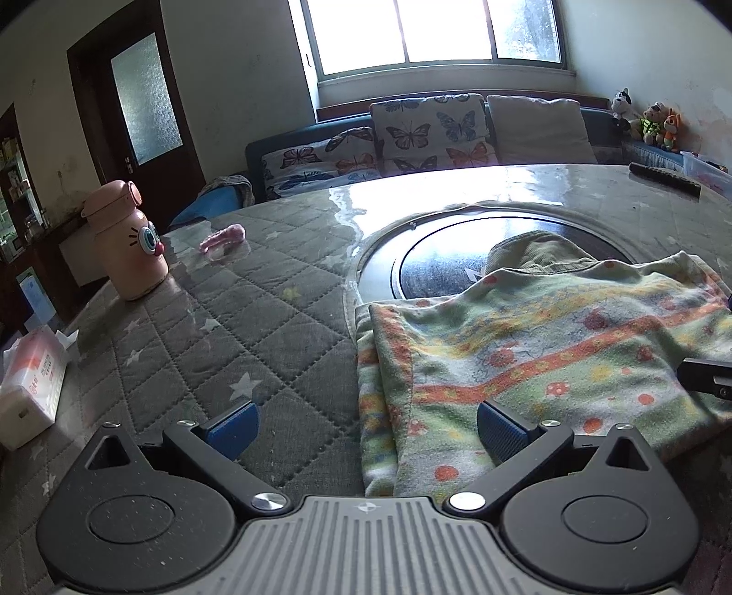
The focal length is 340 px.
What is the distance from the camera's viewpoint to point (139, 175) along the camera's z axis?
6.484 feet

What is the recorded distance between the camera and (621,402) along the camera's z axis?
0.419 feet

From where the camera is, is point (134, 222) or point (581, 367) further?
point (134, 222)

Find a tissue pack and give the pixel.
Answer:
(32, 385)

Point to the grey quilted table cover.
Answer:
(220,339)

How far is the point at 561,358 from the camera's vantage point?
0.16 meters

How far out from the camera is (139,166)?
194.1cm

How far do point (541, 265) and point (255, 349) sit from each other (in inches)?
9.04

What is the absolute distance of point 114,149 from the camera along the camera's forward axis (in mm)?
1807

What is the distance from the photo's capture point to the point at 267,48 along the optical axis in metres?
1.41

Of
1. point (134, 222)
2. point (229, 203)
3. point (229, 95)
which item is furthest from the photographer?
point (229, 95)

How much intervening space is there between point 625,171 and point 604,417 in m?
0.63

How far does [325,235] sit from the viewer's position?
389 millimetres

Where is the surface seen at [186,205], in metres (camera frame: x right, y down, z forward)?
(-1.326, -0.840, 2.113)

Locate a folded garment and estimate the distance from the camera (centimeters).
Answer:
[540,348], 17.2 centimeters

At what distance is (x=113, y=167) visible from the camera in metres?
1.82

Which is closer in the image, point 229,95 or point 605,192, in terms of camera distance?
point 605,192

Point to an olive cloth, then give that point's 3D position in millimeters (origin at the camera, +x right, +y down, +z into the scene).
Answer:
[531, 252], at (135, -57, 256)

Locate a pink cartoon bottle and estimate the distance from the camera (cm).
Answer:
(128, 243), 33.1 cm

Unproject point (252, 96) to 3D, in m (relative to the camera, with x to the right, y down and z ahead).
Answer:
(-0.680, -1.308, 1.579)

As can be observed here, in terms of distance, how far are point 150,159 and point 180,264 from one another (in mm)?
2410

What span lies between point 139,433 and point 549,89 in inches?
121.54
